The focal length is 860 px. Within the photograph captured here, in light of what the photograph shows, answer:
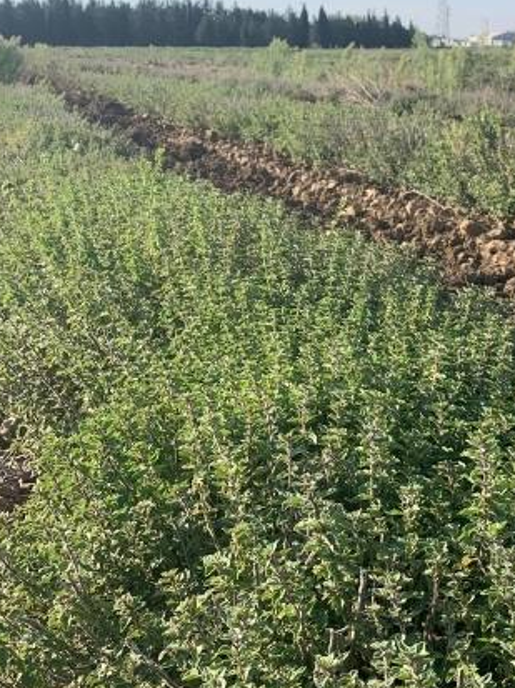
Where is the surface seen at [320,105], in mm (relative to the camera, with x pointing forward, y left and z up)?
(11326, -848, 3198)

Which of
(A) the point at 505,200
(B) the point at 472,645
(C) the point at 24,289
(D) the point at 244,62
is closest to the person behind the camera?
(B) the point at 472,645

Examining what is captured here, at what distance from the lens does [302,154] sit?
9065 millimetres

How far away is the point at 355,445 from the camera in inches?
104

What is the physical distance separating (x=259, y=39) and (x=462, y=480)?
6686 centimetres

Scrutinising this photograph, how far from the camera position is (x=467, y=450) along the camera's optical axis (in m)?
2.44

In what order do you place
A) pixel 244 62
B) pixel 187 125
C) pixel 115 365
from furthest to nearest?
pixel 244 62
pixel 187 125
pixel 115 365

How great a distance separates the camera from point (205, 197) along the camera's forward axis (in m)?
5.73

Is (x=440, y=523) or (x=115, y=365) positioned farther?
(x=115, y=365)

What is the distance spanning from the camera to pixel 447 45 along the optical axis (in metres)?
18.9

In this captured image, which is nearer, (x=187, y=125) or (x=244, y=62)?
(x=187, y=125)

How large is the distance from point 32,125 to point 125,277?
6037 mm

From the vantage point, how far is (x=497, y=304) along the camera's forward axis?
4.16 meters

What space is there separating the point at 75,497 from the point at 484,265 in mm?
3266

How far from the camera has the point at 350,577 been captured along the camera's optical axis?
2.06m

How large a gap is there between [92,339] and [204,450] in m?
1.35

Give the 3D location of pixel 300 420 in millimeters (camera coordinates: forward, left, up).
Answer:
(2716, -138, -236)

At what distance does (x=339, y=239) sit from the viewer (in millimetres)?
4838

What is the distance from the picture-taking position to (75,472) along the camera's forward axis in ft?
9.37

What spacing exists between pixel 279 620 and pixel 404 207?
5063 millimetres

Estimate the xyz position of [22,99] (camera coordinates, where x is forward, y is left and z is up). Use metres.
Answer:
(14.24, 3.87, 4.05)

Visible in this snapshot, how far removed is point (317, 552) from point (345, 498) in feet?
1.28

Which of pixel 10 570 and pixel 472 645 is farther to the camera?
pixel 10 570
